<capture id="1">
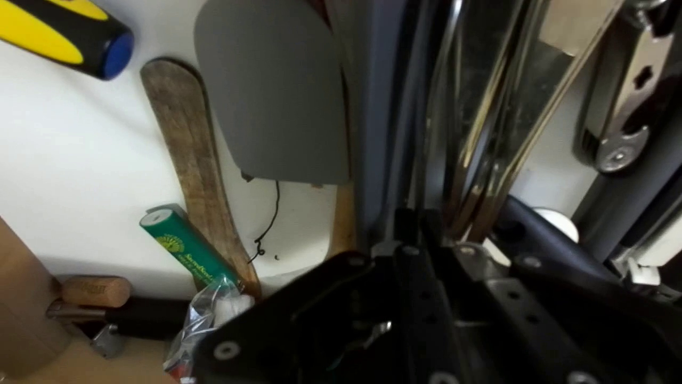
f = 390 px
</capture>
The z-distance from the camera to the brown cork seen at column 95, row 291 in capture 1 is 29.2 centimetres.
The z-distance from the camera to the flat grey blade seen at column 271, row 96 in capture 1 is 15.3 centimetres.
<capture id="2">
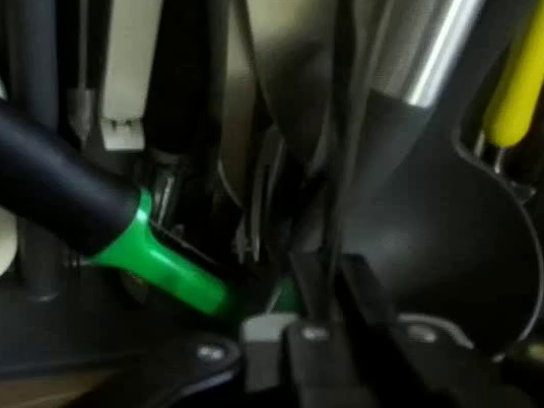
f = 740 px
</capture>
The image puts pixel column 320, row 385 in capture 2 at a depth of 10.8 centimetres.
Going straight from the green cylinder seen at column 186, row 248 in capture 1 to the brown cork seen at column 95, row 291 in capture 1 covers 11.5 centimetres.
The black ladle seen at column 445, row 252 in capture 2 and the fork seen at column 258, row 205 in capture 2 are 7.2 centimetres apart.
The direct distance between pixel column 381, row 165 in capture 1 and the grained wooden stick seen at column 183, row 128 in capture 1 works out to 10.5 centimetres.
